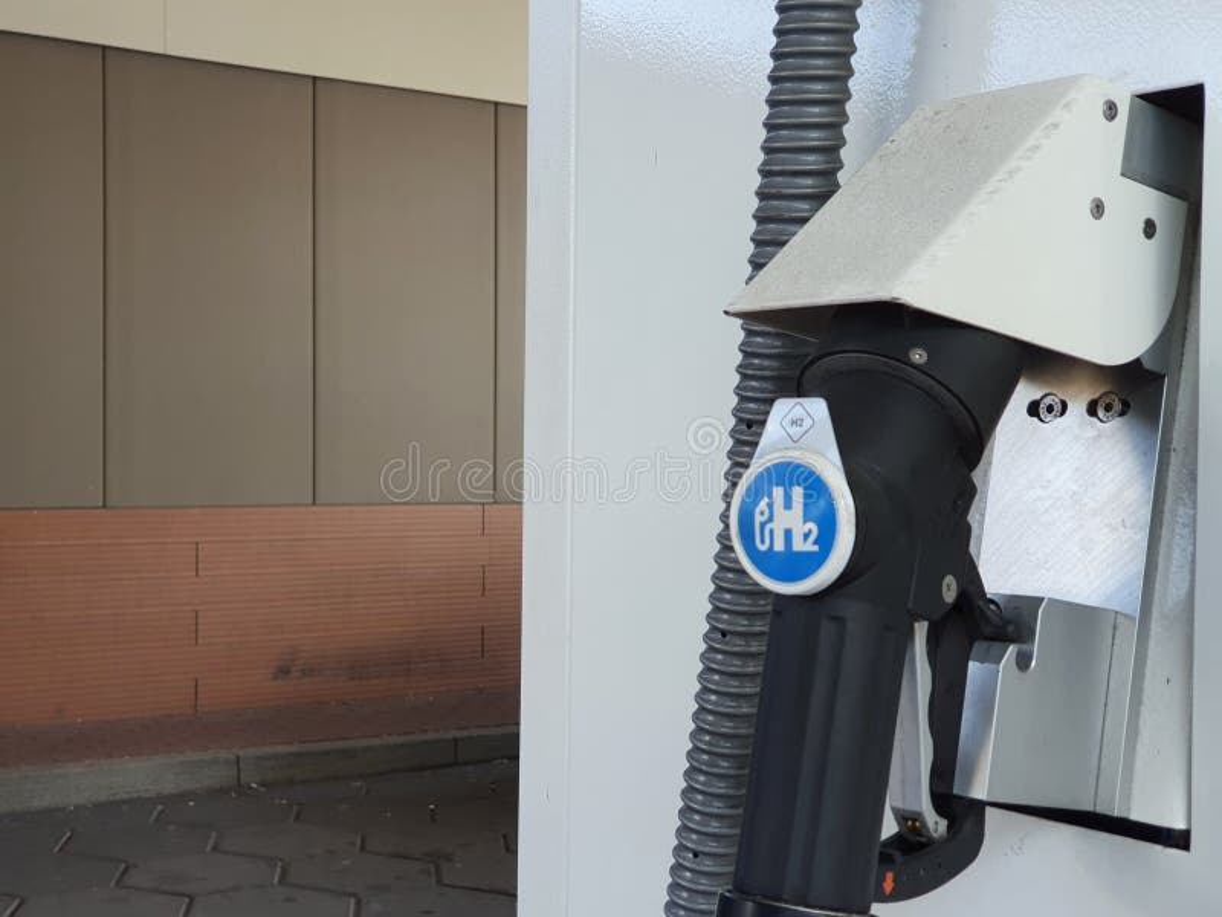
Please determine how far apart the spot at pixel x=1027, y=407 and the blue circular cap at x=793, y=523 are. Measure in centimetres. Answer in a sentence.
The distance of the spot at pixel x=1027, y=407 from the blue circular cap at x=793, y=523 is about 12.7 centimetres.
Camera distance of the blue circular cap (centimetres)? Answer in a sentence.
The scene depth at the blue circular cap is 100.2 centimetres.
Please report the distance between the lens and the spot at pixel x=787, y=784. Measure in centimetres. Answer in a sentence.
The scene depth at the spot at pixel x=787, y=784 is 100.6 centimetres.
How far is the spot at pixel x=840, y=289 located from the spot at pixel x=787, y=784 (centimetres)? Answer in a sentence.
The straight-line distance between the spot at pixel x=840, y=289 and the spot at pixel x=787, y=784 is 22.0 centimetres.
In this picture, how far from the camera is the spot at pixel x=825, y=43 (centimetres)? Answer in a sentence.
The camera sees the spot at pixel x=825, y=43 at a depth of 105.3 centimetres.
